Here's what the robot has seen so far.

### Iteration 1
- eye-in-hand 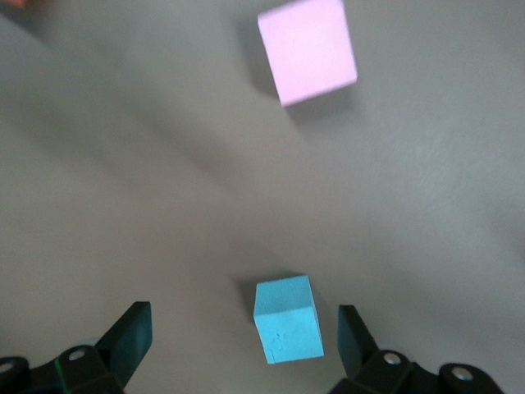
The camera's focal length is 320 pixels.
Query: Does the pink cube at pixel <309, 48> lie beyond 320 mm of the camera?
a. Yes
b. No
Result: b. No
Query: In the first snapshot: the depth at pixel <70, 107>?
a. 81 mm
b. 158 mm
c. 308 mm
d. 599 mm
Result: c. 308 mm

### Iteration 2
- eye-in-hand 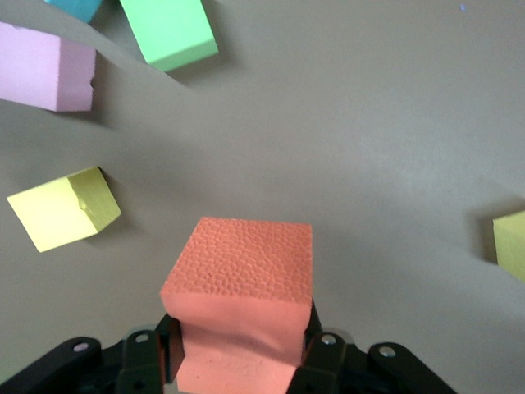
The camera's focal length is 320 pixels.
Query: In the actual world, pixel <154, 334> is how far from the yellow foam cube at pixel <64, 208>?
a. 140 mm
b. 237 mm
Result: b. 237 mm
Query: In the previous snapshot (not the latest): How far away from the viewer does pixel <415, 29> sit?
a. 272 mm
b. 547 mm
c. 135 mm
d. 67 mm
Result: a. 272 mm
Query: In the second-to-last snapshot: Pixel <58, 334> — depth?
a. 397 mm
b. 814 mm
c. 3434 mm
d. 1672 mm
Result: a. 397 mm
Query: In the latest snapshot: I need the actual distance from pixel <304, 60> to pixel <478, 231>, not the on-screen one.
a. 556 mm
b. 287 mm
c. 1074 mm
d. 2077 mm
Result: b. 287 mm
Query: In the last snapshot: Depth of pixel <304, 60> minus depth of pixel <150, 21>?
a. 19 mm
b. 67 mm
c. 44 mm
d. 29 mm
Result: b. 67 mm
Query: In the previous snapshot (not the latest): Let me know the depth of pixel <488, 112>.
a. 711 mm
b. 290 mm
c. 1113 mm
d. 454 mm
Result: b. 290 mm
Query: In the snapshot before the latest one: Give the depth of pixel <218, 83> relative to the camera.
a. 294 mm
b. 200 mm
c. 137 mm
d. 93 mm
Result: a. 294 mm
